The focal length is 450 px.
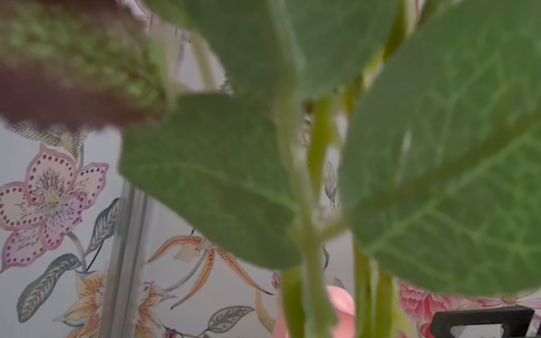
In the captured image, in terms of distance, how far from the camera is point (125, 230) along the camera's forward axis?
0.80 metres

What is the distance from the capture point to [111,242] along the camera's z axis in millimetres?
790

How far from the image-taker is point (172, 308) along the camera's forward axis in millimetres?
797

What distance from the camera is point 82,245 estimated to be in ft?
2.41

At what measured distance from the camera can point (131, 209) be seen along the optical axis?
792 millimetres

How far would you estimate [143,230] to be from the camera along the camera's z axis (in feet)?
2.64

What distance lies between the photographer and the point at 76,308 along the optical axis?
75.1 cm

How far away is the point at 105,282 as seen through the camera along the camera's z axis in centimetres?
79.6

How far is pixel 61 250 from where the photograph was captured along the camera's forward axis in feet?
2.31
